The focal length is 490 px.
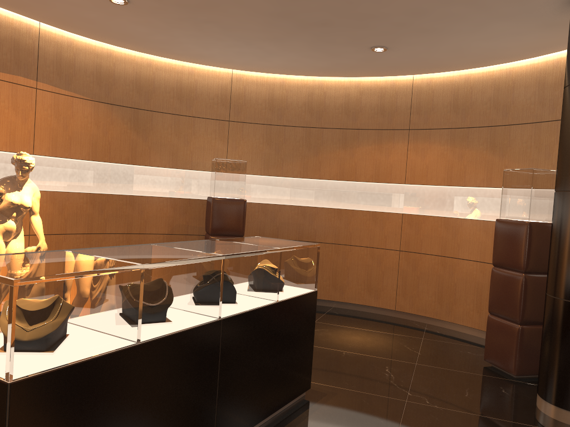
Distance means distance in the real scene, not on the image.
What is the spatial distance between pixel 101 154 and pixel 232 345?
13.7ft

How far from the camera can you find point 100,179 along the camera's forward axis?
6.29 meters

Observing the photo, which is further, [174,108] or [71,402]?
[174,108]

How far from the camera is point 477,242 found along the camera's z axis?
6.10 m

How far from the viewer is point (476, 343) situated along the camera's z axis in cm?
580

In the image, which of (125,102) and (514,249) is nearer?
(514,249)

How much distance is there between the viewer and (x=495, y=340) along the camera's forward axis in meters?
4.90

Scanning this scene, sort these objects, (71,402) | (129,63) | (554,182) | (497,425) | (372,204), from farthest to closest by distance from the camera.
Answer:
(372,204), (129,63), (554,182), (497,425), (71,402)

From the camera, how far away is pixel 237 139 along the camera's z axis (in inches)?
281

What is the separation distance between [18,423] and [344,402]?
8.60 feet

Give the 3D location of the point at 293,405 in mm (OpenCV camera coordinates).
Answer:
(66, 1460, 3748)

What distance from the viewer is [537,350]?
4674 mm

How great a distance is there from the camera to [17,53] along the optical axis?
17.6ft

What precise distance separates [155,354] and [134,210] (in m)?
4.49

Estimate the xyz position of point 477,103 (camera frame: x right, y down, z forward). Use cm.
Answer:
(240, -138, 615)

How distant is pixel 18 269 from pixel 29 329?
10.4 inches

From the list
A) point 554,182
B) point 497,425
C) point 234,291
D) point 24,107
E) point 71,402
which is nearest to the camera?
point 71,402

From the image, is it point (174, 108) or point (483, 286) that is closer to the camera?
point (483, 286)

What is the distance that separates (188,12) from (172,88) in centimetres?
205

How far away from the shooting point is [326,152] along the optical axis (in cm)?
715

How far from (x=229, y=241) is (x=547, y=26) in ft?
11.6

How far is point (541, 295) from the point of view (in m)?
4.65

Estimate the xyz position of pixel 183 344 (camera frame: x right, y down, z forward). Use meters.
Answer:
(-0.53, 0.69, 2.57)
